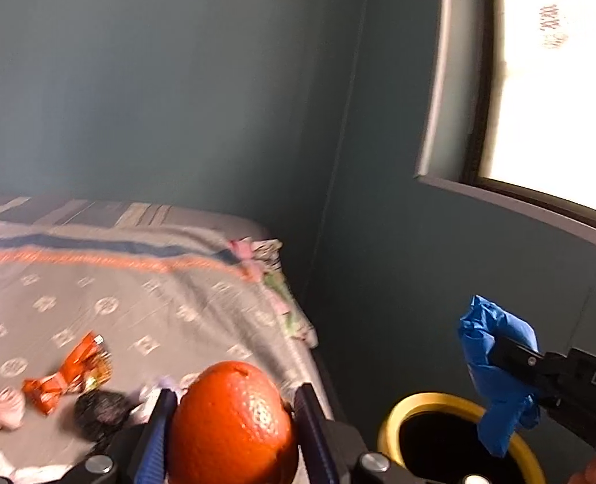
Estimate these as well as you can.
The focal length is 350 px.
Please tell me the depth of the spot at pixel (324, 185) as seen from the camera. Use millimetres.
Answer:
1852
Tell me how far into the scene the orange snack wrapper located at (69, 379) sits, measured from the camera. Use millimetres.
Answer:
366
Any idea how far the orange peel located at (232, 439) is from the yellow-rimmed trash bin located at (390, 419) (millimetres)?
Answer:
375
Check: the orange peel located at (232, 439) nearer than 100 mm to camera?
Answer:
Yes.
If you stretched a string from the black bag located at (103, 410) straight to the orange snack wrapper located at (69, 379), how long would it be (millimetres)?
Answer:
102
